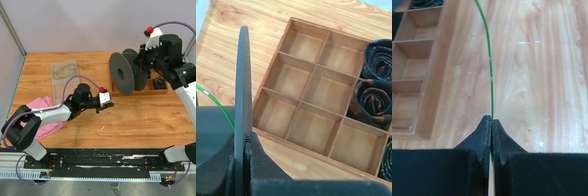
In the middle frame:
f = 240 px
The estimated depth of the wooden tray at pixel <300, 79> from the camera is 21.5 inches.
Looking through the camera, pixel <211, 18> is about 23.3 inches away.
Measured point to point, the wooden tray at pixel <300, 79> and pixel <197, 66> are 9.6 inches apart.
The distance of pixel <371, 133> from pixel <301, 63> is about 7.8 inches.
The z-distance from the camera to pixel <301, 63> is 20.9 inches.
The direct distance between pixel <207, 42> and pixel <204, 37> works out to 0.7 inches.
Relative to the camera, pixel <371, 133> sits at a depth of 19.9 inches.
